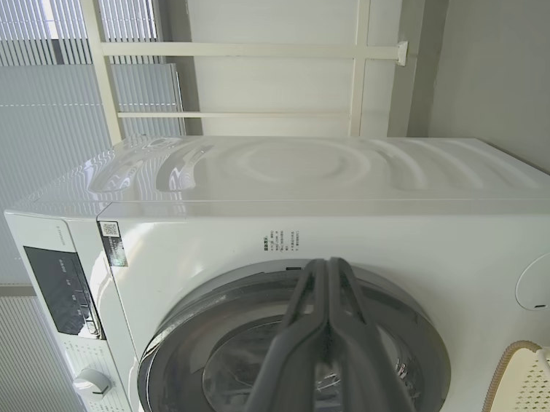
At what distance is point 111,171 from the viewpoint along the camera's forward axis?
545 millimetres

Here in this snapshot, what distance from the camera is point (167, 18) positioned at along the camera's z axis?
3.447 feet

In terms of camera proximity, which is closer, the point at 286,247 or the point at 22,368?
the point at 286,247

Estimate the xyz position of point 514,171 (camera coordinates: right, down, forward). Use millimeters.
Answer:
(358, -52, 496)

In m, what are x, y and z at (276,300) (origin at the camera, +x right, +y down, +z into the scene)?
(0.002, 0.110, 0.418)

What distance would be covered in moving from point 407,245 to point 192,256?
262 mm

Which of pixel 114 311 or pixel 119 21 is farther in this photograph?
pixel 119 21

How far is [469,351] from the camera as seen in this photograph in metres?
0.516

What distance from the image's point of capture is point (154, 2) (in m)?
1.007

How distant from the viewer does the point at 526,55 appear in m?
0.604

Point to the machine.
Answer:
[433, 242]

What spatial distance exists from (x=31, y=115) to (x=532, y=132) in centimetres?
131.1

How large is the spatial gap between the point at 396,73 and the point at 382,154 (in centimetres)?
65.8

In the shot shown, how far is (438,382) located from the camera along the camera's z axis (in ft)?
1.599

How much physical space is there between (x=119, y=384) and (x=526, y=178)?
671 mm

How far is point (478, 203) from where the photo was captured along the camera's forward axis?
16.34 inches

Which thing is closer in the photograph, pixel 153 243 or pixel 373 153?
pixel 153 243

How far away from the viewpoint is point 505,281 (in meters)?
0.452
